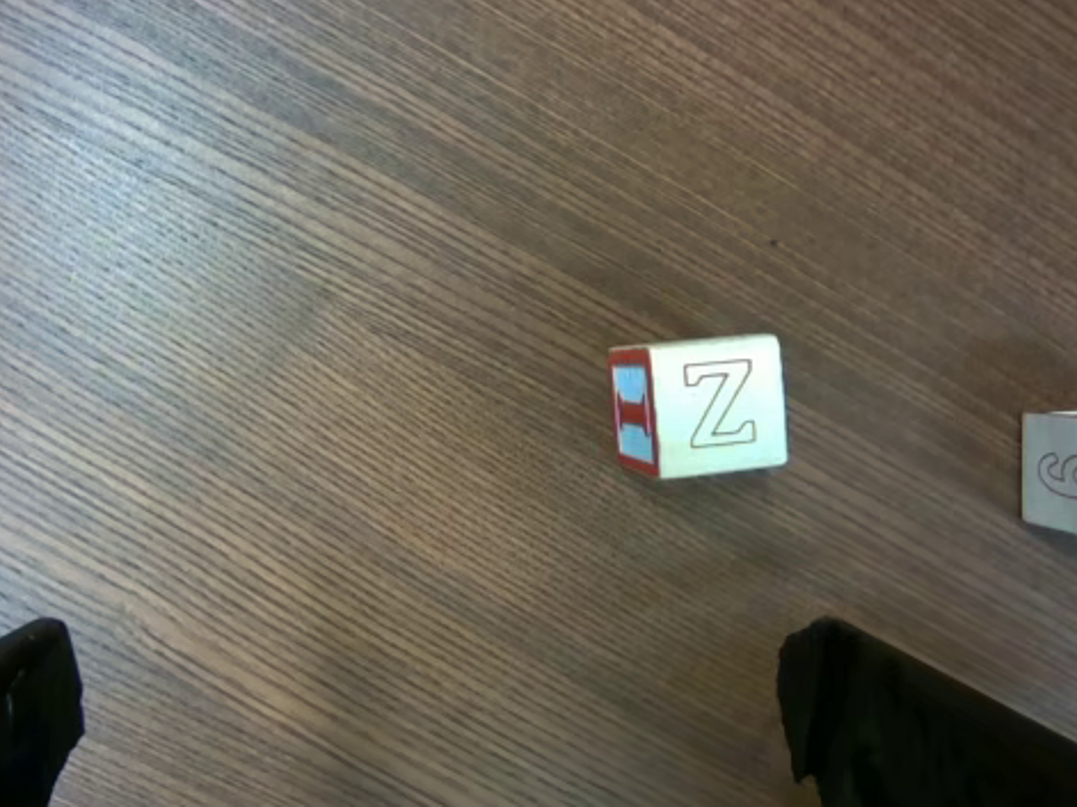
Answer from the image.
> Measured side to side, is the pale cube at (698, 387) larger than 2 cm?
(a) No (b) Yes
b
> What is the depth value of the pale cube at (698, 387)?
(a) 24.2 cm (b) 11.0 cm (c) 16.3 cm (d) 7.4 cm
c
